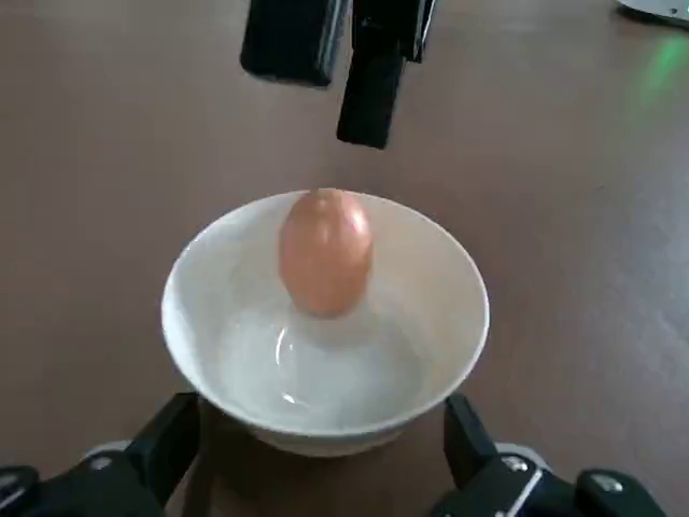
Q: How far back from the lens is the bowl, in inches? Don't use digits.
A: Eight inches.
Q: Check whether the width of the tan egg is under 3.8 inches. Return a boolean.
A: True
